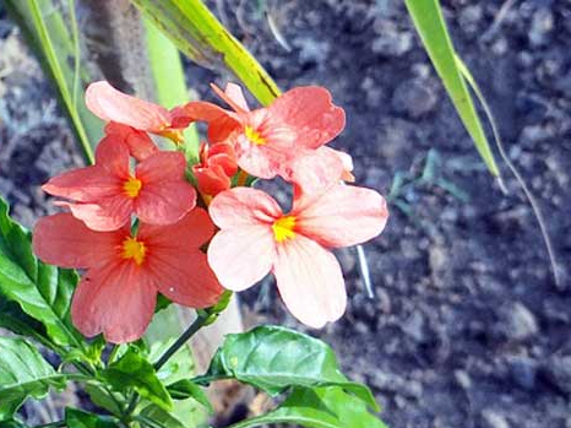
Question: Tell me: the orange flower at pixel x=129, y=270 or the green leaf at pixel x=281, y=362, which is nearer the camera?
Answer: orange flower

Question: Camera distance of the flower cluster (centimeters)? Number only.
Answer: 32.9

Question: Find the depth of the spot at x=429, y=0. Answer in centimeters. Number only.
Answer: 34.3

